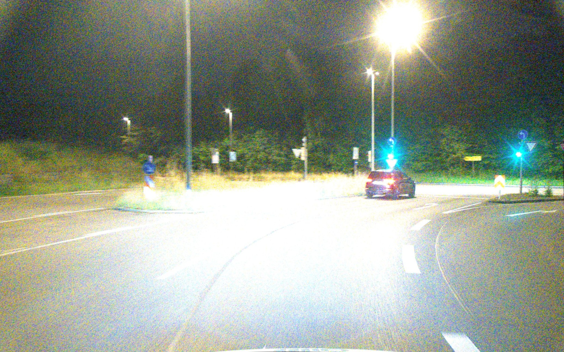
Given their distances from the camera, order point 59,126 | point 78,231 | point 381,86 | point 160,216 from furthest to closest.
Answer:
1. point 381,86
2. point 59,126
3. point 160,216
4. point 78,231

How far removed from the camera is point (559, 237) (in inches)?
484

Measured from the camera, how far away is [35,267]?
693 cm

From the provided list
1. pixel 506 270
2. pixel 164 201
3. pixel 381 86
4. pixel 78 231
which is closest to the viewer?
pixel 506 270

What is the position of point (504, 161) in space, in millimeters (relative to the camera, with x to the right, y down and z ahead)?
(25470, -1309, 55410)

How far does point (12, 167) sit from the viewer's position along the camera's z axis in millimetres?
24263

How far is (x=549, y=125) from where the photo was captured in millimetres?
55306

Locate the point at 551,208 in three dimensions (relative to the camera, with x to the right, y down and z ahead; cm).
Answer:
(1218, 154, 2180)

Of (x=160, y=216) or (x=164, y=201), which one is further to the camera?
(x=164, y=201)

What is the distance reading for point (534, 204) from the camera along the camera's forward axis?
2382cm

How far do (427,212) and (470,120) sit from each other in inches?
1700

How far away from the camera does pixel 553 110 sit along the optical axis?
178 feet

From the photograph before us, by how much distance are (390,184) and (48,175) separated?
1899 centimetres

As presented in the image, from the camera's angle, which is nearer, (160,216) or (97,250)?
(97,250)

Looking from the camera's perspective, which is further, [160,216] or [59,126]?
[59,126]

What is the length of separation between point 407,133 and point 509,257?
55.1 metres

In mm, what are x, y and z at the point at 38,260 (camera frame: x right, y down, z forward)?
(-3848, 1299, 7370)

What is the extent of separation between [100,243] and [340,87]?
71993 mm

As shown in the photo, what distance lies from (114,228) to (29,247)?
9.41 feet

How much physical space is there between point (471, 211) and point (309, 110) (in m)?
49.4

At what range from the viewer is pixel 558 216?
17937 millimetres

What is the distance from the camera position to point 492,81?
62.4 m

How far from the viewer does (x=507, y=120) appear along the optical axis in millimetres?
58695
